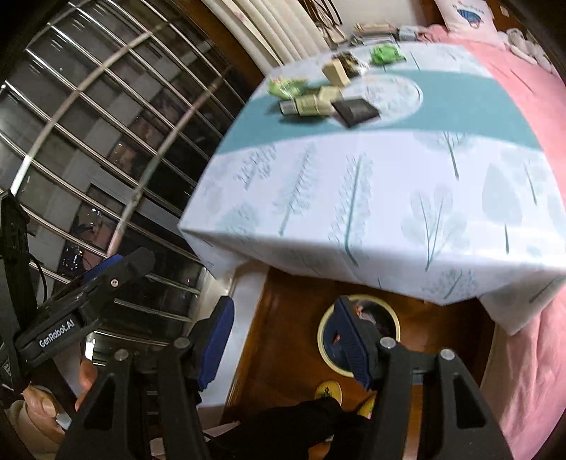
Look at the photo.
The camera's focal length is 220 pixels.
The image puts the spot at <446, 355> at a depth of 6 cm.
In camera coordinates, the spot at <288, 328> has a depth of 88 cm.
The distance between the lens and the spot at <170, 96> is 54 cm.
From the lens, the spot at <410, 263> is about 19 cm away.
